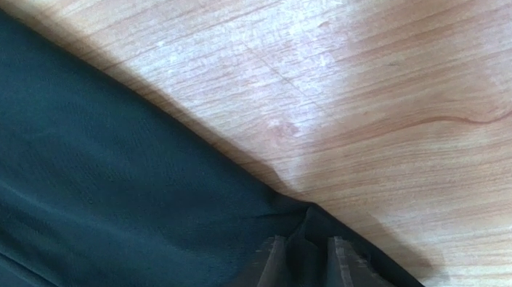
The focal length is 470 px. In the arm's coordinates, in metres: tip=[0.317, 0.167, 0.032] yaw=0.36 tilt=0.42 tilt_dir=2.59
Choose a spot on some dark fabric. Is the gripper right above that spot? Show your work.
Dark fabric: at (54, 215)
Spot straight below the gripper: (316, 224)
Offset right in the picture ~ -0.108 m
Offset up in the picture ~ -0.011 m
Picture right, in the arm's axes = (cos(yaw), sin(yaw)) = (cos(0.36), sin(0.36)) = (0.936, 0.352)
Picture up, in the arm's axes = (-sin(yaw), cos(yaw)) = (-0.352, 0.936)
Move = offset right * picture right + offset up * picture up = -0.108 * (0.936, 0.352) + (-0.011) * (-0.352, 0.936) = (-0.097, -0.048) m
New position = tip + move = (0.317, 0.167) + (-0.097, -0.048) = (0.220, 0.119) m
Distance to move = sqrt((-0.097)**2 + (-0.048)**2) = 0.108 m
Lined up (within 0.02 m)? 0.108 >= 0.02, so no
